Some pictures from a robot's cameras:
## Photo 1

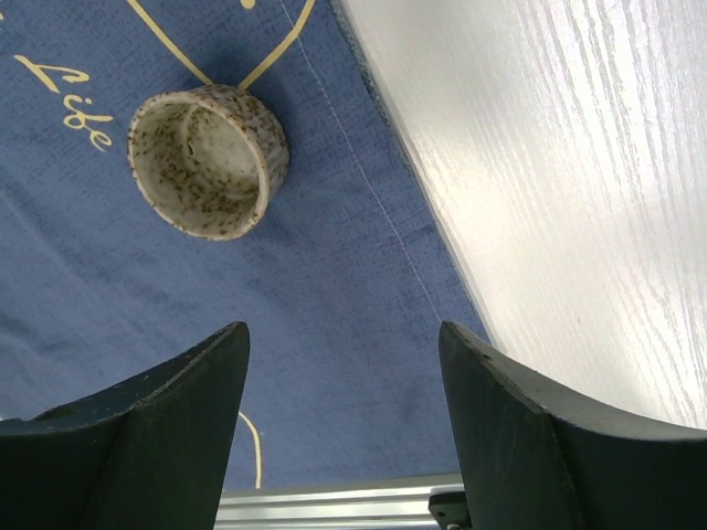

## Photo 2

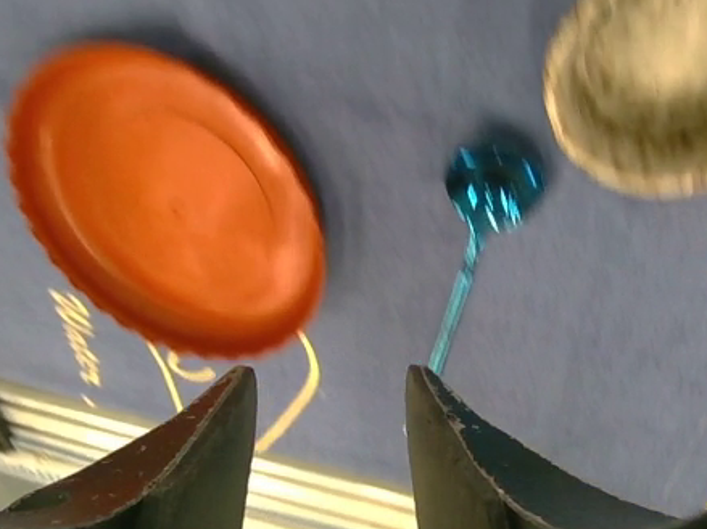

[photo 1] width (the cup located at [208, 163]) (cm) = 7.7
